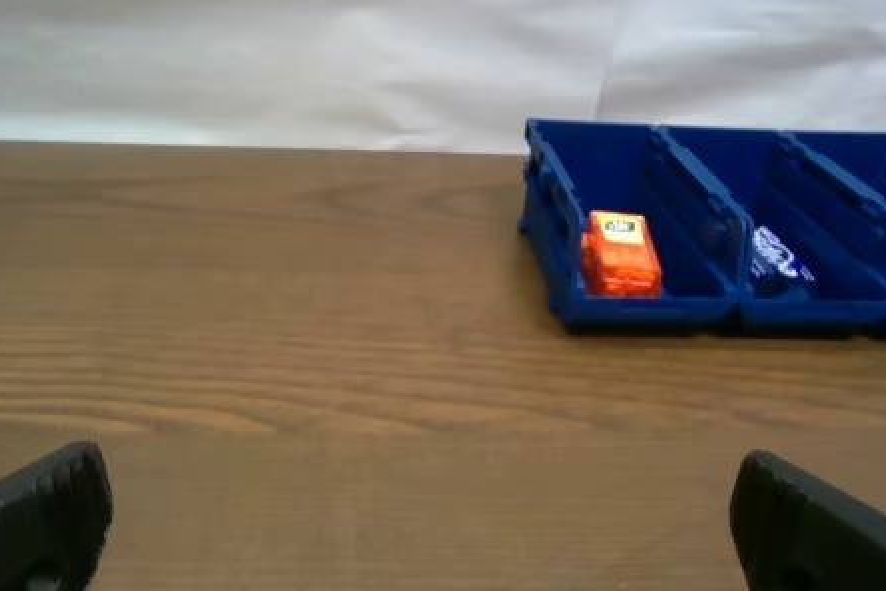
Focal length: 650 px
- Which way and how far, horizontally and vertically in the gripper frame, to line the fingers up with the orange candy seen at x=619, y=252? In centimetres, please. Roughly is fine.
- The in-plane displacement from the gripper axis to the orange candy seen at x=619, y=252 amounts to 11 centimetres to the right and 10 centimetres down.
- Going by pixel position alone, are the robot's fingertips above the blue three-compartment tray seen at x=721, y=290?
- No.
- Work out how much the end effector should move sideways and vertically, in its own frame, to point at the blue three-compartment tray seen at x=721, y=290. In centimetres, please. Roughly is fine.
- The alignment correction needed for the blue three-compartment tray seen at x=721, y=290 in the end effector's frame is 17 centimetres to the right and 11 centimetres down.
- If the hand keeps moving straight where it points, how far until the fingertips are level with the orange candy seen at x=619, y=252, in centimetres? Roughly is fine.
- About 29 centimetres along the axis.
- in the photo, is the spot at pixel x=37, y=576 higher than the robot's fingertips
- No.
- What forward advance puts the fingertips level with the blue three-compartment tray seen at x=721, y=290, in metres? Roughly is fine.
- Approximately 0.26 metres.
